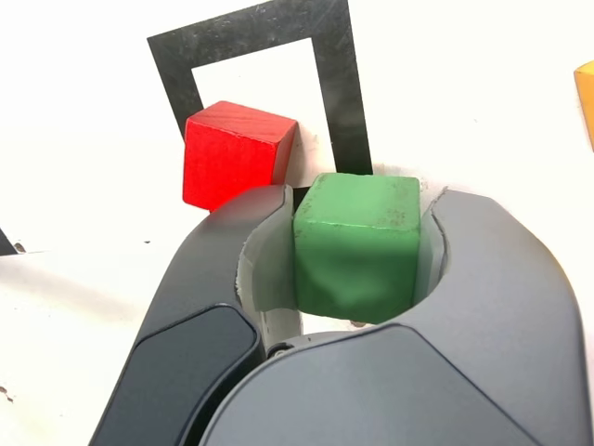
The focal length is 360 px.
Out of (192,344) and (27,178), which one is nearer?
(192,344)

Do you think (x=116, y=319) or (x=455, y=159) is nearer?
(x=455, y=159)

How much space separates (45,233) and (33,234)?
1.0 cm

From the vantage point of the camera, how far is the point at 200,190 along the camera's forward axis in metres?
0.163

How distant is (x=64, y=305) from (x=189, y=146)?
0.719 feet

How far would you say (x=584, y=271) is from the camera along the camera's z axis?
18.6 cm

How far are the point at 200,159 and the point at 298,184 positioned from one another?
2.31 inches

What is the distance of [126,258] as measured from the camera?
0.249 metres

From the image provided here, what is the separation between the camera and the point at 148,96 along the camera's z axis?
0.189m

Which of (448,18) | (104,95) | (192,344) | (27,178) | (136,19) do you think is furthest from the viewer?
(27,178)

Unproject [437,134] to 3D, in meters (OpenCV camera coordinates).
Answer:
(0.067, -0.042, 0.168)

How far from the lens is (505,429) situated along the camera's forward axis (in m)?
0.047

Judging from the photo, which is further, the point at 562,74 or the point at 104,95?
the point at 104,95

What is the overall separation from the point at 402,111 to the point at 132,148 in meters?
0.148

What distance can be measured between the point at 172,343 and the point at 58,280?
261mm

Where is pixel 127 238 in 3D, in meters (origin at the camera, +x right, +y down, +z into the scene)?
(-0.111, 0.010, 0.240)

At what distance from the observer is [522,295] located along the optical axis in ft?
0.216

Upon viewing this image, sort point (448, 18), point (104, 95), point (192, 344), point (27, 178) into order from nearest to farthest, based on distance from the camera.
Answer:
point (192, 344)
point (448, 18)
point (104, 95)
point (27, 178)

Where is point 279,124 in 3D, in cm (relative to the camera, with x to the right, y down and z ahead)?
(-0.7, -4.6, 16.8)

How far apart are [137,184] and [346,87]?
0.135 meters

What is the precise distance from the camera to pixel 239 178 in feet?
0.511

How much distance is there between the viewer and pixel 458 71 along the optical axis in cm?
15.4

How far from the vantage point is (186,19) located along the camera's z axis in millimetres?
167
